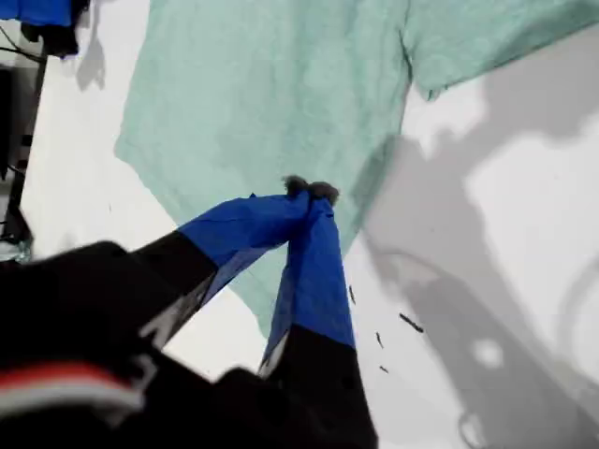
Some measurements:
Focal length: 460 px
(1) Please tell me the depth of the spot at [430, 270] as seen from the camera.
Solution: Close to 276 mm.
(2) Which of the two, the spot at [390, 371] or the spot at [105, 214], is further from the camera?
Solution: The spot at [105, 214] is the more distant one.
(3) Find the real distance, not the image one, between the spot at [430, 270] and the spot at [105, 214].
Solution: I'd say 350 mm.
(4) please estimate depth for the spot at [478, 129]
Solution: 252 mm or so.
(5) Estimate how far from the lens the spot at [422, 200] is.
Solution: It's about 275 mm away.
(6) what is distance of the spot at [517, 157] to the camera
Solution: It's about 241 mm away.
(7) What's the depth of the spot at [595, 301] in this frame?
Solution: 225 mm or so.
